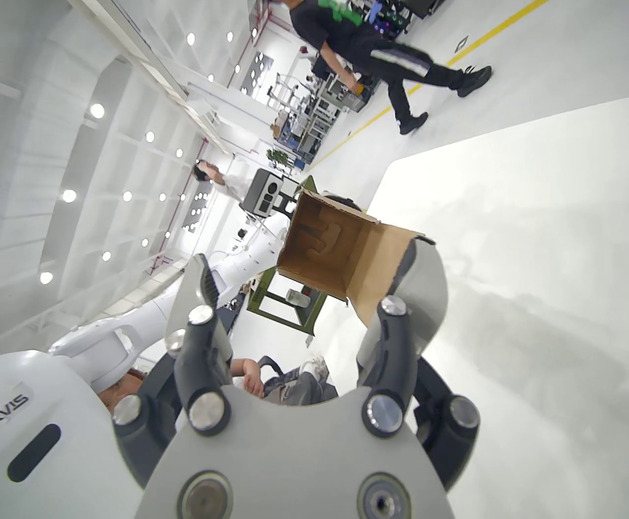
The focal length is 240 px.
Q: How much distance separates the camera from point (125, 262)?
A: 5.16 m
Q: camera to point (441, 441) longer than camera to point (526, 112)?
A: no
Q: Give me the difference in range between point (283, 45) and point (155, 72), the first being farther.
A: 1.83 m
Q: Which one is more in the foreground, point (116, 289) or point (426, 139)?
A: point (426, 139)
